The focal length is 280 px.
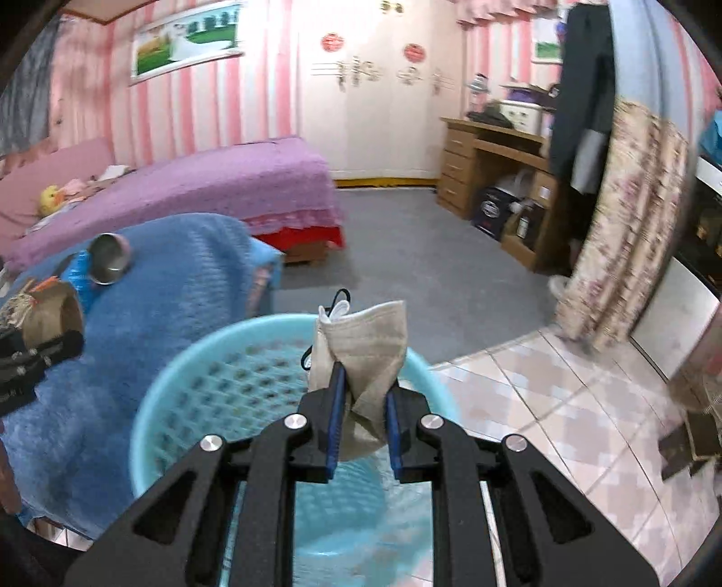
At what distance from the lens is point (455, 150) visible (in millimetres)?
1774

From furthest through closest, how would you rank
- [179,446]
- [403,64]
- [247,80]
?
[247,80], [403,64], [179,446]

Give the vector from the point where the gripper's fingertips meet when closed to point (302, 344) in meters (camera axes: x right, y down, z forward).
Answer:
(-0.061, 0.012, 0.144)

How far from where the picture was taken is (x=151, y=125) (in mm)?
1876

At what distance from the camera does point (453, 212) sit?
2007mm

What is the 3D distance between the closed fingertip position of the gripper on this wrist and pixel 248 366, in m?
0.181

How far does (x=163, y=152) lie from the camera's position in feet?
6.947

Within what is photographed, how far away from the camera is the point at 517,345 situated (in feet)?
3.003

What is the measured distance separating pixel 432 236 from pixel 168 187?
1456 millimetres

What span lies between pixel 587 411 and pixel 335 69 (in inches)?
106.99

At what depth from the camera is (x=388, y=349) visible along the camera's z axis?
0.102 metres

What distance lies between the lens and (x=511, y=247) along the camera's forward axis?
1481 millimetres

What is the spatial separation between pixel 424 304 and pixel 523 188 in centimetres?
111.3

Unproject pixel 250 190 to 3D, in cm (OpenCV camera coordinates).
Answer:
(-42.8, -40.7, 95.3)

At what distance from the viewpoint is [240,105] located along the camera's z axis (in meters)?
2.150

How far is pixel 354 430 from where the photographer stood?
111 millimetres

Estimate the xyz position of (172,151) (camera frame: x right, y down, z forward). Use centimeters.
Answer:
(-202.3, -155.0, 215.3)

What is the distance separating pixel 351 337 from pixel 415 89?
274.5 cm

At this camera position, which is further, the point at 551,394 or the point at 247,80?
the point at 247,80

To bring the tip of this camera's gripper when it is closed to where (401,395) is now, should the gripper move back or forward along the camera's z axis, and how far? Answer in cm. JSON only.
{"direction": "back", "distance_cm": 3.4}

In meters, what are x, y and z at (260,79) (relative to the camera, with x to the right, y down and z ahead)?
(-1.024, -2.191, 2.040)

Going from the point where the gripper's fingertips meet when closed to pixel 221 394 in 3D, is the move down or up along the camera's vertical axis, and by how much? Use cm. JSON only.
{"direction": "down", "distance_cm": 6.3}

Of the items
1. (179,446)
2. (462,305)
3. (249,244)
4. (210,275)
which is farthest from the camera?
(462,305)

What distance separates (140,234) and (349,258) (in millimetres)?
1032

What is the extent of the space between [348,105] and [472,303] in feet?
6.429

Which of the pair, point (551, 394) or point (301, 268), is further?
point (301, 268)

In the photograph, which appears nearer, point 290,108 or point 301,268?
point 301,268
